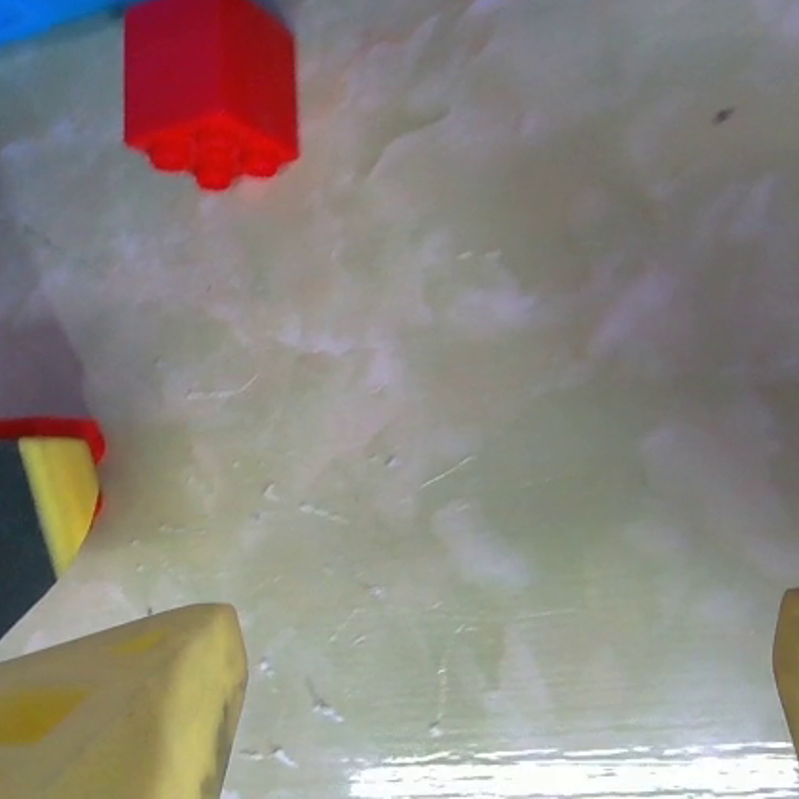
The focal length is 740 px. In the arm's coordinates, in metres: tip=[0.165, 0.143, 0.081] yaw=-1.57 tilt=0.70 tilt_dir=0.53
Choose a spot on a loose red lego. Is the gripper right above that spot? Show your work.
Loose red lego: at (211, 78)
Spot straight below the gripper: (638, 560)
Offset right in the picture ≈ -0.089 m
Offset up in the picture ≈ 0.113 m
Picture right, in the arm's axes = (cos(yaw), sin(yaw)) = (cos(-1.57), sin(-1.57)) = (0.001, -1.000)
Picture up, in the arm's axes = (-sin(yaw), cos(yaw)) = (1.000, 0.001)
Move = offset right * picture right + offset up * picture up = -0.089 * (0.001, -1.000) + 0.113 * (1.000, 0.001) = (0.113, 0.089) m
New position = tip + move = (0.165, 0.143) + (0.113, 0.089) = (0.278, 0.232) m
Distance to move = sqrt(0.113^2 + 0.089^2) = 0.144 m
Lined up (within 0.02 m)? 0.144 >= 0.02, so no
